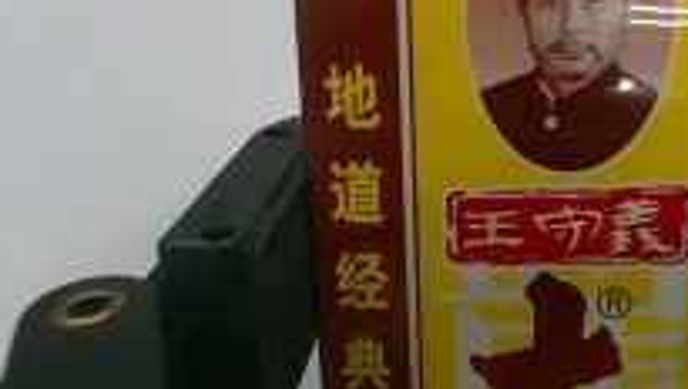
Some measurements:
I want to know how far the surface at [682, 122] is from the surface at [82, 293]. Use centimetres. Just the number. -> 5.9
depth from camera for the surface at [682, 122]
Use centimetres. Just the number. -> 6.9
Quick one: depth of the surface at [82, 293] (centimetres)? Just the number. -> 7.2
Which one is deeper in the image, the surface at [444, 206] or the surface at [1, 347]? -> surface at [1, 347]
Can you measure the surface at [337, 92] to the surface at [25, 192] (centimetres)? Just the number. -> 16.0
From this vantage point, how far off is the surface at [25, 192] (centimetres)? Just the number. -> 21.3
Estimate depth: the surface at [337, 92]. Use centimetres. Just the number. -> 7.5
